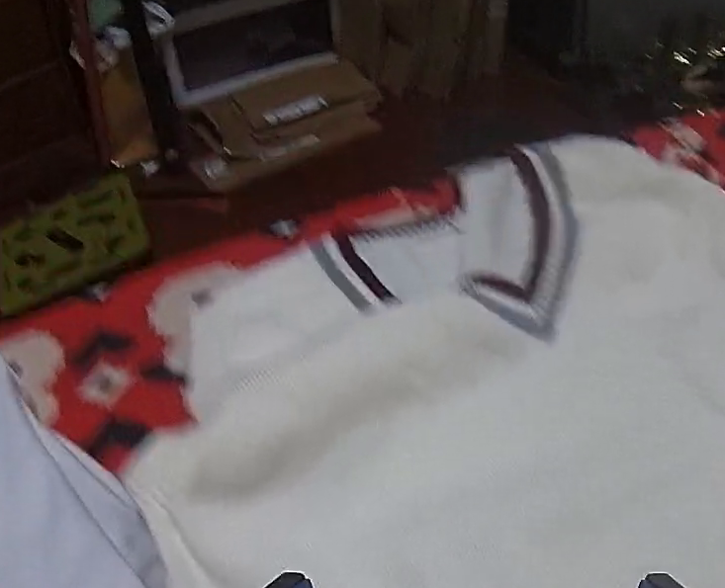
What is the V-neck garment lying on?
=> A patterned cloth.
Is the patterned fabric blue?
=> No, it's mainly red.
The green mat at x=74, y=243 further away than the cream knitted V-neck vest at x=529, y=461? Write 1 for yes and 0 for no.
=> 1
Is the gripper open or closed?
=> The gripper is open, with its two tips far apart.
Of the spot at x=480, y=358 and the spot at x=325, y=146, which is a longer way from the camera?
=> The spot at x=325, y=146.
